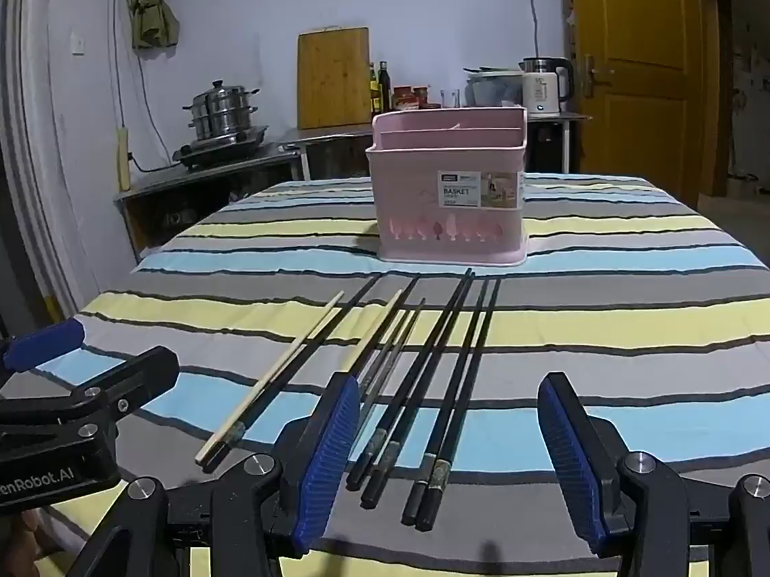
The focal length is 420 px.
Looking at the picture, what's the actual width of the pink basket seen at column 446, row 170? That'd be about 0.139 metres.
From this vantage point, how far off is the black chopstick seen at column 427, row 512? Roughly 0.166 metres.
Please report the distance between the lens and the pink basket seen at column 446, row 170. I'd say 0.359 metres.
